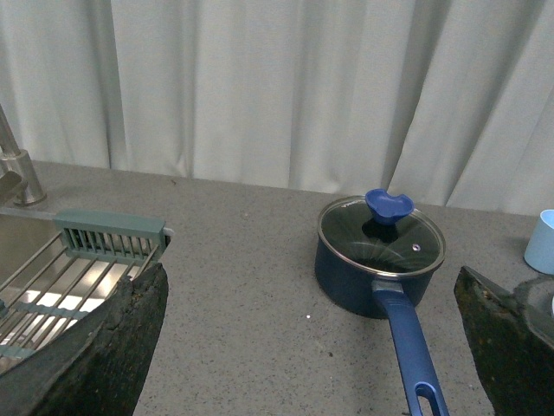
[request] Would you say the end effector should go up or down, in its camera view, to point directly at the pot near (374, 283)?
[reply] down
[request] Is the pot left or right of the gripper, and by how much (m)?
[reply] right by 0.103 m
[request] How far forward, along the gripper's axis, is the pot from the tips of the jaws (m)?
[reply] roughly 0.224 m
